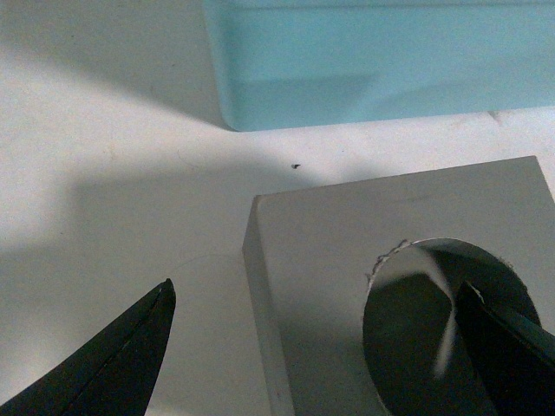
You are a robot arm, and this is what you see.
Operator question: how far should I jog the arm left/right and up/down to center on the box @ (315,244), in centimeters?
Right by 0.1 cm, up by 1.9 cm.
